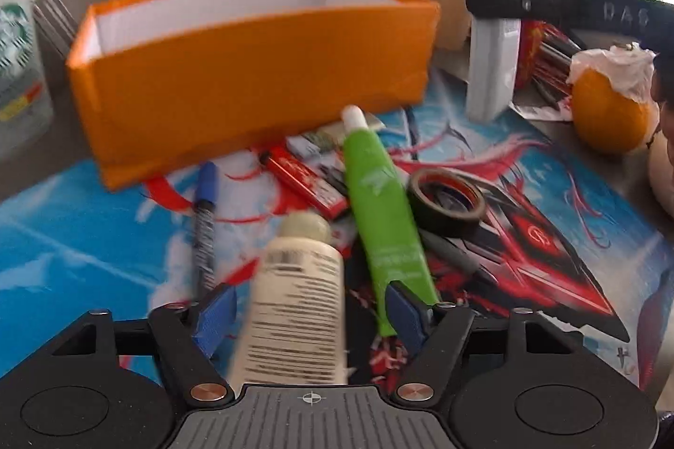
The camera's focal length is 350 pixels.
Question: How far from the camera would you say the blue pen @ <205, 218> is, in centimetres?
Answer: Depth: 20.4 cm.

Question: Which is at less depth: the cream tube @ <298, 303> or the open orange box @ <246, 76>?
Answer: Going with the cream tube.

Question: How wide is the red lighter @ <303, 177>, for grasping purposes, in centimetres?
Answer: 2.0 cm wide.

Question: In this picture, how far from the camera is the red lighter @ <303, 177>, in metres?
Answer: Roughly 0.233 m.

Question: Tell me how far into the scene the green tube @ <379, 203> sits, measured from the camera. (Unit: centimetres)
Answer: It's 20.1 cm away.

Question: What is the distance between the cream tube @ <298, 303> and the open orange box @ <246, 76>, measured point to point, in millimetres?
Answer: About 155 mm, straight-line.

